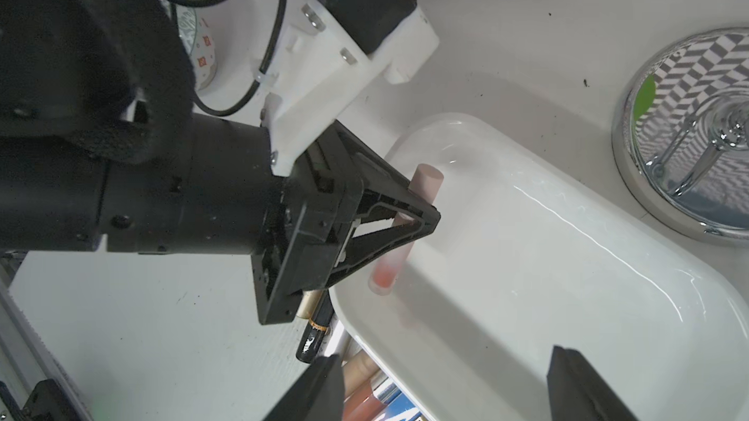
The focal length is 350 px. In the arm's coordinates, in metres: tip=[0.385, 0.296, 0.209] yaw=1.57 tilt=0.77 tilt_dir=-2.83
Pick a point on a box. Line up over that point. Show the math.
Box: pixel (575, 272)
Going straight down, the gripper lands at: (501, 302)
Gap right in the image ~ 0.055 m
Gap up in the image ~ 0.023 m
Image right, in the arm's axes = (cos(yaw), sin(yaw)) = (cos(1.57), sin(1.57)) = (0.001, 1.000)
Image up, in the arm's axes = (-sin(yaw), cos(yaw)) = (-1.000, 0.001)
Move = gap right * image right + gap up * image up = 0.055 * (0.001, 1.000) + 0.023 * (-1.000, 0.001) = (-0.023, 0.055) m
Target = tip + move = (0.385, 0.296) + (-0.023, 0.055) = (0.362, 0.351) m
Length of the move = sqrt((-0.023)**2 + 0.055**2) = 0.060 m
Lined up already (within 0.02 m)? 0.060 >= 0.02, so no
